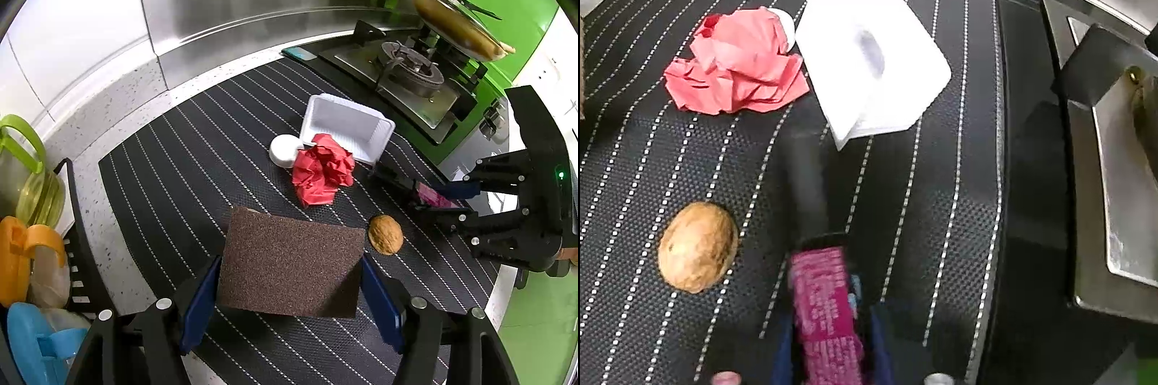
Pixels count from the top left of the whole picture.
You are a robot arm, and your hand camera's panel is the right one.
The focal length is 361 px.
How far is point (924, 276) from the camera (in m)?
0.137
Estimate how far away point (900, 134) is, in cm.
15.8
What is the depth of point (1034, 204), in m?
0.144
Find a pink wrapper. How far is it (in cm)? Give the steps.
Pixel: (831, 354)
Edges: (805, 366), (863, 354)
Apparent span = √((863 - 805)² + (366 - 354)²) = 59 px
Real span ≈ 1.8 cm
Depth = focal length × real span / apparent span = 361 × 1.8 / 59 = 11.0 cm
